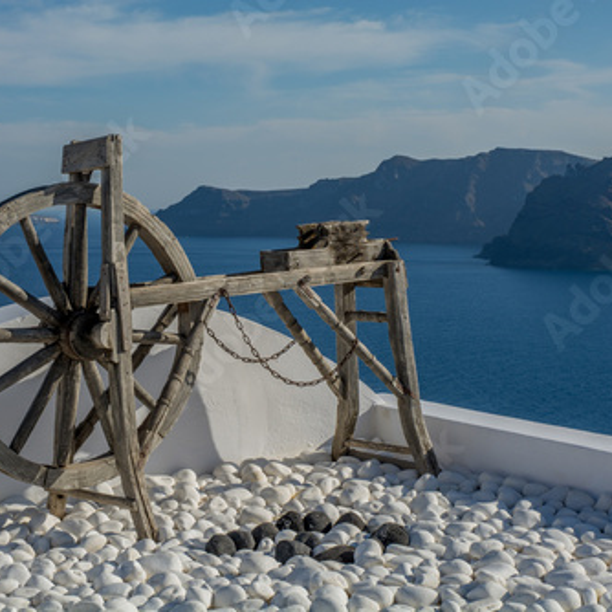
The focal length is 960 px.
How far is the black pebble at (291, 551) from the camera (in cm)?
463.1
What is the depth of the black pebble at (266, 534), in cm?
489.5
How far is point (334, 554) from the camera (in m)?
4.59
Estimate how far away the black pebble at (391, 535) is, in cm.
481.6
